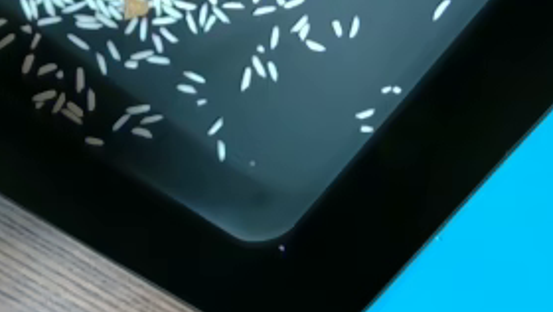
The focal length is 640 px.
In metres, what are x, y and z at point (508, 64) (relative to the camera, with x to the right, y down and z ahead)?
(0.063, -0.026, 0.189)

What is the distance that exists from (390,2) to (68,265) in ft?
0.428

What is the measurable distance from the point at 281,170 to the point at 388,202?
3.4 cm

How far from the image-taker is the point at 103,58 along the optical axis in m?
0.180

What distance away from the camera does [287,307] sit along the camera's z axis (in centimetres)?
19.5

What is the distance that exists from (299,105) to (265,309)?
2.44 inches

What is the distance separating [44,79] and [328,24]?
85 millimetres

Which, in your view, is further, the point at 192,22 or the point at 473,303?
the point at 473,303

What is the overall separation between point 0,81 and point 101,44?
1.24 inches

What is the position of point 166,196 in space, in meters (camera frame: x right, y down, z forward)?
(-0.035, 0.013, 0.201)

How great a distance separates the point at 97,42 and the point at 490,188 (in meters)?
0.137

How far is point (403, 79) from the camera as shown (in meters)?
0.204

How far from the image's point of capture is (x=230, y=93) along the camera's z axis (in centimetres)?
19.3

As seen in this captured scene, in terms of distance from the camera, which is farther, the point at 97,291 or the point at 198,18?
the point at 97,291

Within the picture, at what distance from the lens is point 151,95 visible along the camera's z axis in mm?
188

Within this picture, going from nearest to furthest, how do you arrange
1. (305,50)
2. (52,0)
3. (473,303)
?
(52,0) < (305,50) < (473,303)

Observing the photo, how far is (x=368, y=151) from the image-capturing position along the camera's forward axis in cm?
20.9

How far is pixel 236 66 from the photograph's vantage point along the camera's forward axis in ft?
0.624

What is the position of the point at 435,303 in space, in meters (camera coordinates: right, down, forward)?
(0.055, 0.052, 0.240)

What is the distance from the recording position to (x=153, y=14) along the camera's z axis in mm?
179

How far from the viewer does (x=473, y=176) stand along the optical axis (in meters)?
0.178

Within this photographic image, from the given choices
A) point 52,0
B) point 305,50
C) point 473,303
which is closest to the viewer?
point 52,0

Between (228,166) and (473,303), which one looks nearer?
(228,166)
